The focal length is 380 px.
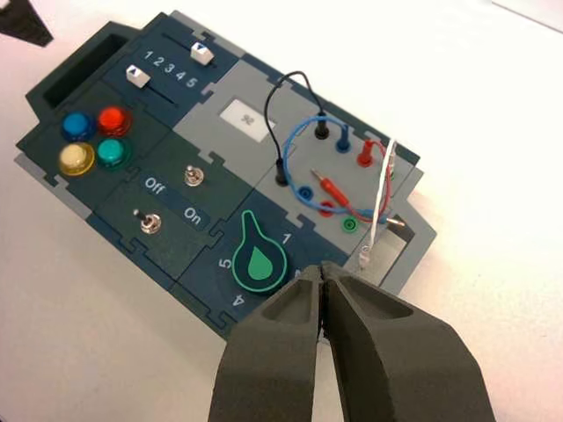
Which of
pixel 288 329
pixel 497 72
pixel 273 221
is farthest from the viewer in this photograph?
pixel 497 72

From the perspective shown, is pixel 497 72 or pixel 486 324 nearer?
pixel 486 324

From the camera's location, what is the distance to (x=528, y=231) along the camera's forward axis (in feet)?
1.246

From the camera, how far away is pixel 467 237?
1.259 feet

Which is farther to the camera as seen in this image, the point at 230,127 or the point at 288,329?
the point at 230,127

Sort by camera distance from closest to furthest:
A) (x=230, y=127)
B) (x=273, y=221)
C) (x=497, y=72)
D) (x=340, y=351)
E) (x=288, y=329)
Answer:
(x=288, y=329) < (x=340, y=351) < (x=273, y=221) < (x=230, y=127) < (x=497, y=72)

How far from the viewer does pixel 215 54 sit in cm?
37.9

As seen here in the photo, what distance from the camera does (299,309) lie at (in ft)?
0.310

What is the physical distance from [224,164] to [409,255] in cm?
17.8

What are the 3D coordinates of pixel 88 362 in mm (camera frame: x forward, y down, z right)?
(378, 150, -190)

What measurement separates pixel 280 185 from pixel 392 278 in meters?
0.123

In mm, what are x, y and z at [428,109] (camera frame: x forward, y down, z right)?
(436, -121, 176)

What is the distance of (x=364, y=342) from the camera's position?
0.082m

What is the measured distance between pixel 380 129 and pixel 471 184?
11.9cm

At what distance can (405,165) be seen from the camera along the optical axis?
32.7 cm

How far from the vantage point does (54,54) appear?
0.511 metres

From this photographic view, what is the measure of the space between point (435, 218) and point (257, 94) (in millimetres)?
226

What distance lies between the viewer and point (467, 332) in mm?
354

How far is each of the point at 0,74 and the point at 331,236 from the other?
1.641 feet

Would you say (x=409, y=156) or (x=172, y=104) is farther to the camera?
(x=172, y=104)

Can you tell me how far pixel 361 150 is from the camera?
333mm

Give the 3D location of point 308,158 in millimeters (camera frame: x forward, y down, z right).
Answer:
(334, -47, 24)

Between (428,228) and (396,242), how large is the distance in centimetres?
4.7
